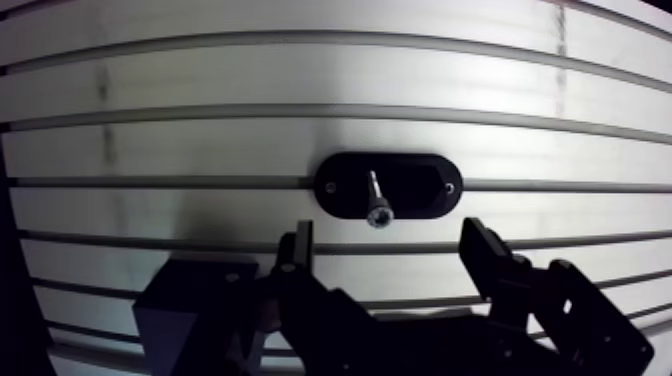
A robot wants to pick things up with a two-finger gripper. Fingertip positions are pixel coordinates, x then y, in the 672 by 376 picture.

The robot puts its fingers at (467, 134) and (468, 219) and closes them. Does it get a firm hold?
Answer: No

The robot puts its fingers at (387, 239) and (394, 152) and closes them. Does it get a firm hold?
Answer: Yes

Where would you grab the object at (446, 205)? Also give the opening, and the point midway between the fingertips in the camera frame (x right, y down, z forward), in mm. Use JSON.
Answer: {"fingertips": [[389, 145], [390, 242]], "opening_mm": 65, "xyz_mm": [44, 3, 243]}

